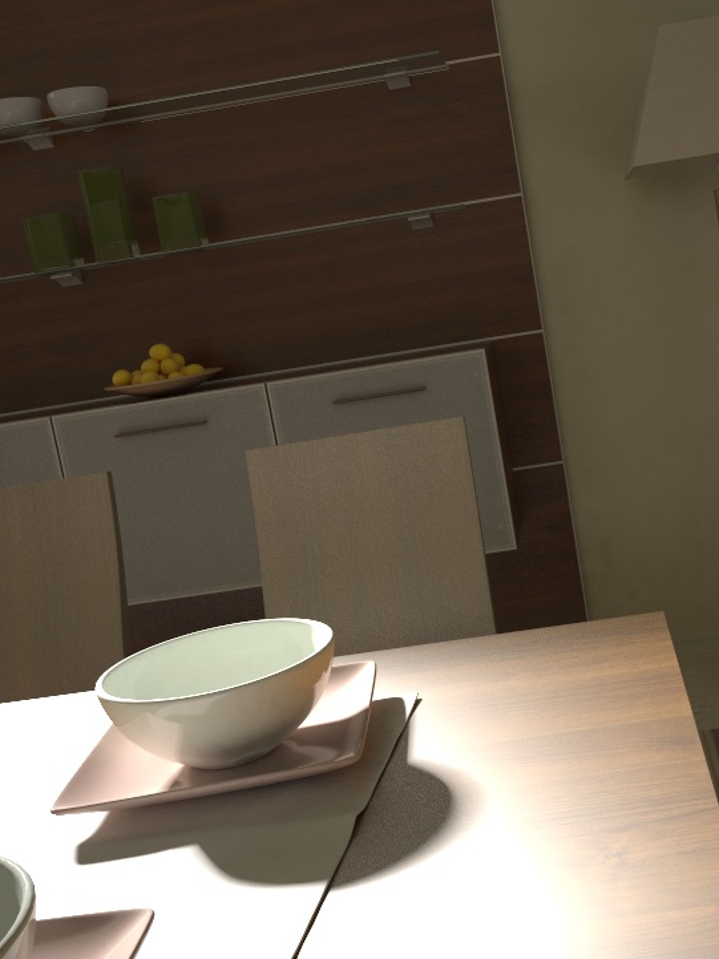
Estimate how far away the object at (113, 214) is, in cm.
337.5
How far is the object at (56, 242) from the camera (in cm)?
340.4
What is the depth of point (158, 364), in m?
3.339
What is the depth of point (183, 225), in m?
3.336
